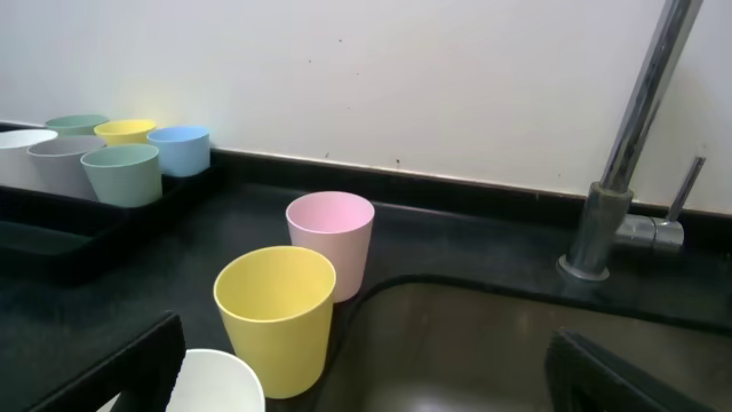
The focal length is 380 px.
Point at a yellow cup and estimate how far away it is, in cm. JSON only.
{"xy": [272, 286], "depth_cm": 28.3}
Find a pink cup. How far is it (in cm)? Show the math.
Location: (328, 215)
Opposite edges: (291, 238), (366, 251)
Size in the image = sqrt((366 - 291)^2 + (251 - 238)^2) = 76 px
Actual size: about 6.6 cm
Distance from the camera = focal length * actual size / size in the image = 380 * 6.6 / 76 = 33.0 cm
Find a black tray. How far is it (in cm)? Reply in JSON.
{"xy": [66, 235], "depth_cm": 42.9}
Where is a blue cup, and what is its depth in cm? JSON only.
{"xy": [181, 141], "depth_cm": 47.8}
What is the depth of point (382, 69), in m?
0.455
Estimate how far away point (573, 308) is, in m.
0.355
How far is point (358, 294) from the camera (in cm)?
35.3
